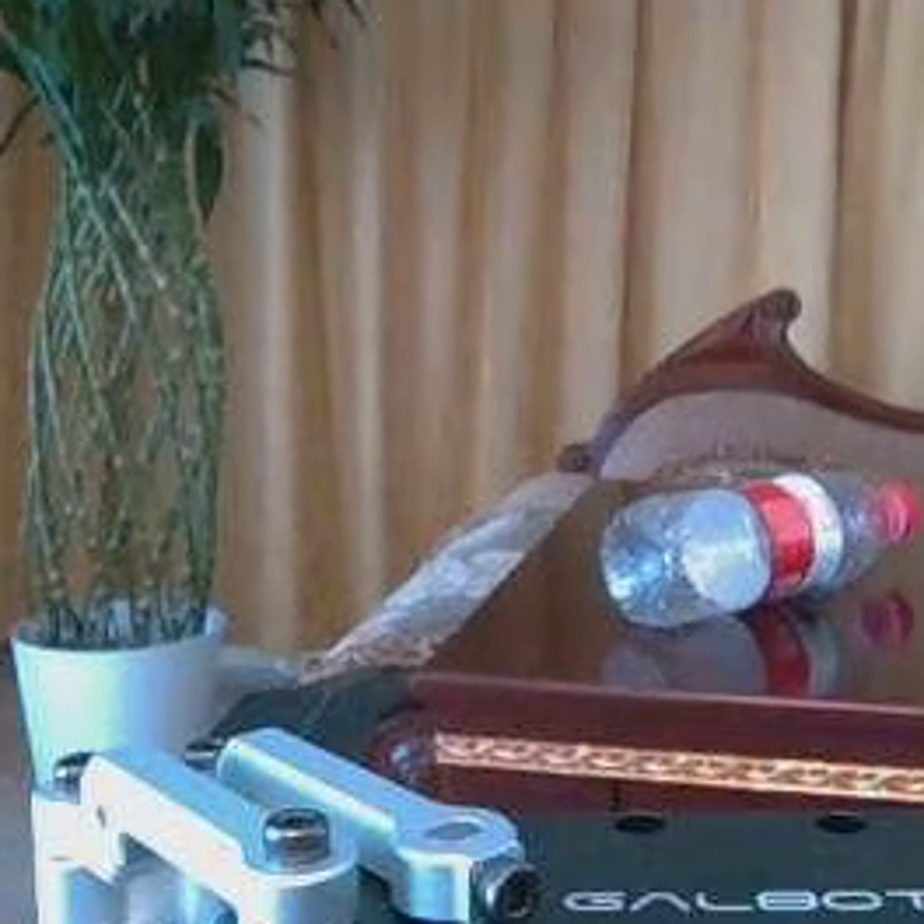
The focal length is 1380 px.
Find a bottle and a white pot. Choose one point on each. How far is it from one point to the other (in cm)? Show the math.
Bottle: at (691, 558), depth ≈ 66.1 cm
White pot: at (85, 698), depth ≈ 207.9 cm
Gap across the image ≈ 95.3 cm
Depth gap = 207.9 - 66.1 = 141.8 cm
Straight-line distance = √(gap across the image² + depth gap²) = √(95.3² + 141.8²) = 170.8 cm
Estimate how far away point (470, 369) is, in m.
2.788
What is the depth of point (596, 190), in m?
2.708
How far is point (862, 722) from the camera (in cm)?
57.9
